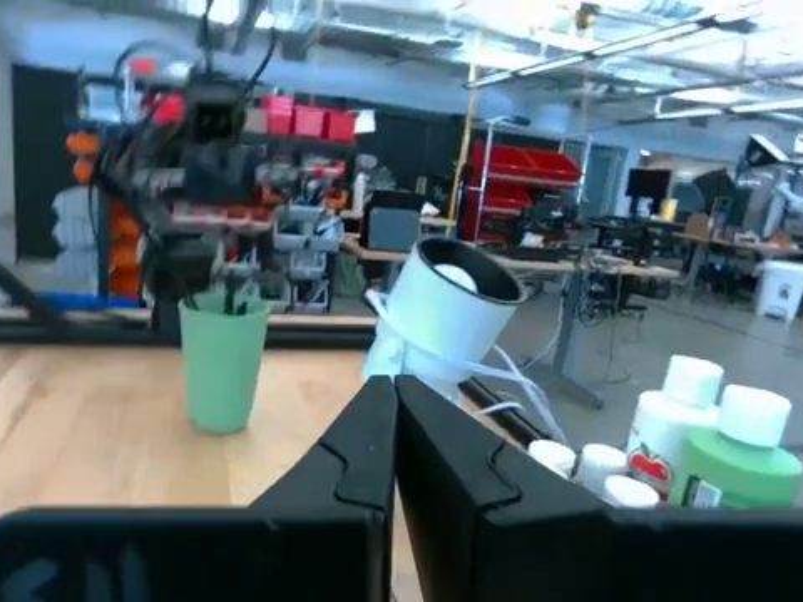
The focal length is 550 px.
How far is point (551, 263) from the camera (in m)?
2.52
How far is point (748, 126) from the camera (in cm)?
485.9
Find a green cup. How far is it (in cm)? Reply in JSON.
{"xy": [221, 336], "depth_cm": 48.5}
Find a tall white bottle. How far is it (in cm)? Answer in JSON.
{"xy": [678, 408], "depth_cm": 31.5}
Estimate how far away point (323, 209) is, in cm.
230.2
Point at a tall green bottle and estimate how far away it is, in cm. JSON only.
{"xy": [738, 474], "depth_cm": 26.2}
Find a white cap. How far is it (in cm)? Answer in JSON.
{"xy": [753, 418], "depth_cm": 26.6}
